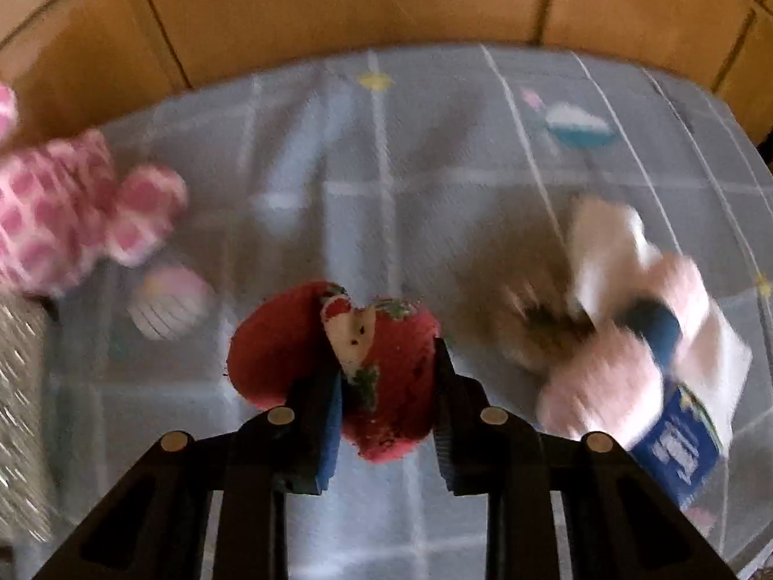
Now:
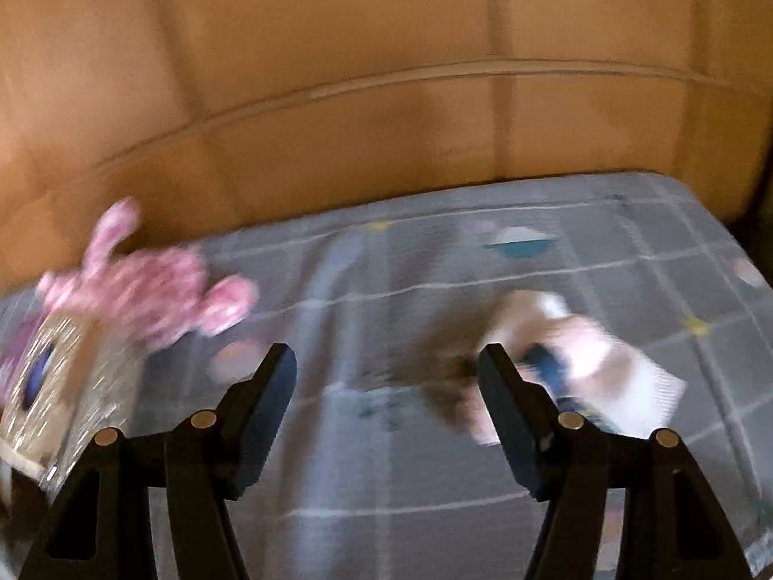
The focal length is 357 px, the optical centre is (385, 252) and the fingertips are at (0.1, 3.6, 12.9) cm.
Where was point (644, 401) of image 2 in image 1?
[727, 380]
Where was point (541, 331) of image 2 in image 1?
[638, 274]
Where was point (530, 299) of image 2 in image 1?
[613, 217]
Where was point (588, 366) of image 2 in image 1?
[691, 334]
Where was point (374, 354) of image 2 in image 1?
[384, 287]
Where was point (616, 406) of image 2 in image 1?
[708, 387]
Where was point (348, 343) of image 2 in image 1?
[340, 267]
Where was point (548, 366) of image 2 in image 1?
[658, 334]
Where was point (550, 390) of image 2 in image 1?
[659, 366]
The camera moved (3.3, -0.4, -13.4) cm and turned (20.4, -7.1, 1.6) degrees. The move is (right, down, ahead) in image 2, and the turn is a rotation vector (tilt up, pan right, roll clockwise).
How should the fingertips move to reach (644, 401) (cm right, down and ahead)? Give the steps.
Match in image 1: (727, 380)
Lens distortion: too large to triangulate
Estimated depth ≈ 21.1 cm
Right of the camera ≈ 20.8 cm
Down from the camera ≈ 11.9 cm
From the fingertips = (right, down, depth) - fingertips = (20.8, 11.9, 21.1) - (0.1, 3.6, 12.9) = (20.7, 8.3, 8.2) cm
Would the fingertips close on that exact spot? no
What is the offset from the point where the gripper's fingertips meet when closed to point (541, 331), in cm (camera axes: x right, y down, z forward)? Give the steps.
Match in image 1: (638, 274)
Lens distortion: too large to triangulate
Estimated depth ≈ 25.2 cm
Right of the camera ≈ 12.0 cm
Down from the camera ≈ 6.0 cm
From the fingertips = (right, down, depth) - fingertips = (12.0, 6.0, 25.2) - (0.1, 3.6, 12.9) = (11.9, 2.4, 12.3) cm
Would the fingertips close on that exact spot? no
